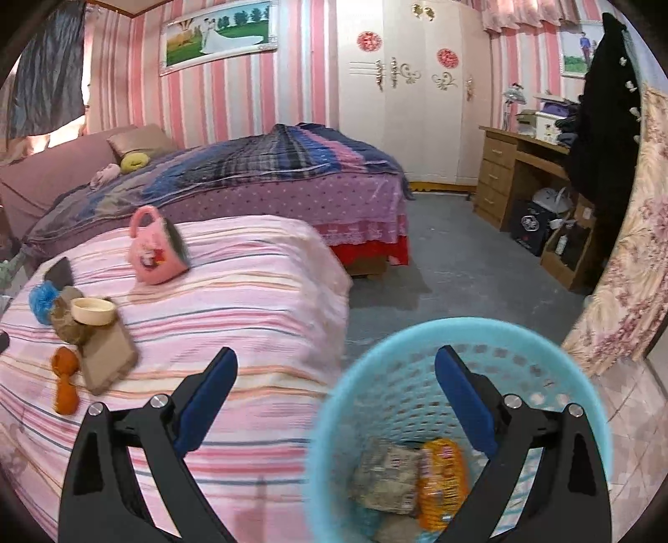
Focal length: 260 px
1. what depth is point <143, 141> at
Around 178.0 centimeters.
2. Find the depth of the basket at <376, 359>.
Around 18.2 centimeters.
3. quick check: point <252, 465> or point <459, 335> closer to cam?
Point <252, 465>.
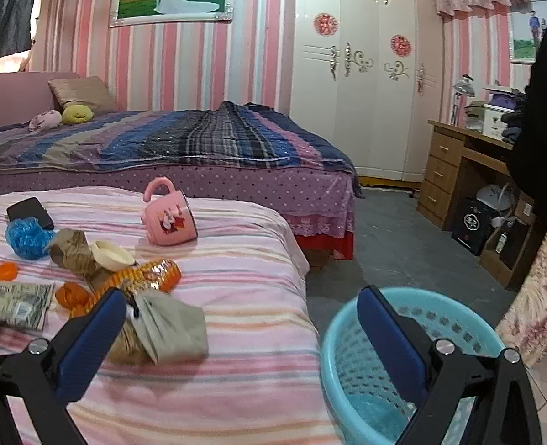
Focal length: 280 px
4. what depth is point <179, 144> at
Around 100.2 centimeters.
5. Find the depth of point <366, 190>.
Around 246.4 centimeters.
6. quick check: point <201, 97> or the orange snack bag at <148, 273> closer to cam?
The orange snack bag at <148, 273>.
